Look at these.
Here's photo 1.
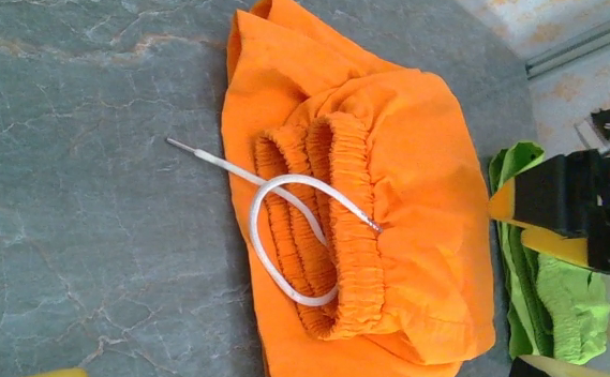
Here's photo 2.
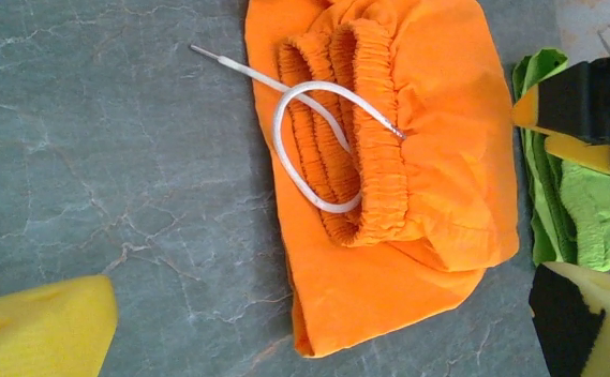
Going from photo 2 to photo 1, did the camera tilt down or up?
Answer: up
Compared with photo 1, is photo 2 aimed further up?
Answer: no
